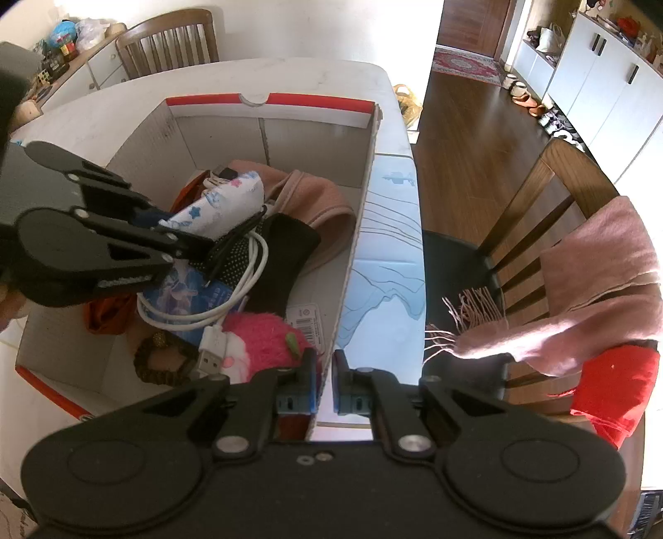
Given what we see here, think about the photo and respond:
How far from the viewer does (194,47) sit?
2.870 ft

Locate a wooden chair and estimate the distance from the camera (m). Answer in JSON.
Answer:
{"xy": [550, 198], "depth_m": 1.292}

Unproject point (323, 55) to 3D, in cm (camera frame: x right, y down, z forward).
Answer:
(-1.4, -93.8, 101.3)

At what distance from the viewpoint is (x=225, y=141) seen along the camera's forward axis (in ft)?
0.941

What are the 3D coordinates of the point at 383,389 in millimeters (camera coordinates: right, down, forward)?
(17, 31, 87)

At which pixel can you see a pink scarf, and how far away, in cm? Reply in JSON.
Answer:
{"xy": [591, 282], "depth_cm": 32.8}

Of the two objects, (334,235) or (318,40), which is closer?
(334,235)

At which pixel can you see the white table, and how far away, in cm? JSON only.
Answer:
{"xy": [290, 74], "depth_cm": 43.7}

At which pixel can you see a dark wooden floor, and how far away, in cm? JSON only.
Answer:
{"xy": [464, 137], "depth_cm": 146.2}

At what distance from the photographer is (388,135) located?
363mm

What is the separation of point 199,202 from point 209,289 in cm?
6.2

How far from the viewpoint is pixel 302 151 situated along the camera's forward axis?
28.4cm

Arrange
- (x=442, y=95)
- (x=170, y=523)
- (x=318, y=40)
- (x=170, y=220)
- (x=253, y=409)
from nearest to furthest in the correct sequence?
(x=170, y=523) < (x=253, y=409) < (x=170, y=220) < (x=318, y=40) < (x=442, y=95)

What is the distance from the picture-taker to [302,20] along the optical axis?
856 millimetres

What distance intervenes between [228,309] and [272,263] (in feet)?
0.212

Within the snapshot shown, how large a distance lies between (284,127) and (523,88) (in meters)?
2.495

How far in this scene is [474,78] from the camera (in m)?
1.820

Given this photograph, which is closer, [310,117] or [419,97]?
[310,117]

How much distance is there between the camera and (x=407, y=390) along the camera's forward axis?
0.090 m

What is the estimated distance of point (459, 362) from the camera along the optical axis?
21.18 inches

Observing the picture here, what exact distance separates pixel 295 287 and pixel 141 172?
18.7 cm
